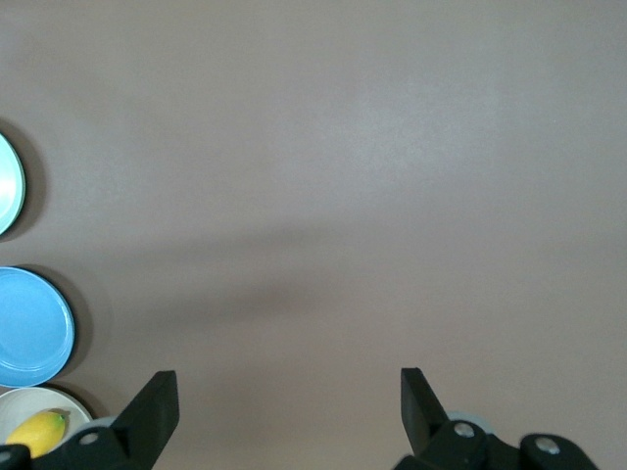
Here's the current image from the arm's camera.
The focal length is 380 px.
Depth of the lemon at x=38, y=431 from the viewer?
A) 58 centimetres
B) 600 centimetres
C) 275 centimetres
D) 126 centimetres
A
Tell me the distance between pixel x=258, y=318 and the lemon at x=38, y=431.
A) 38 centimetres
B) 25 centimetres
A
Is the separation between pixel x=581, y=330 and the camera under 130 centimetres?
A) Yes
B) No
A
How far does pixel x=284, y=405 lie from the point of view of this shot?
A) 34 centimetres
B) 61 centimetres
B
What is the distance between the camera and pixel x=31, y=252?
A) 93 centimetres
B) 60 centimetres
B
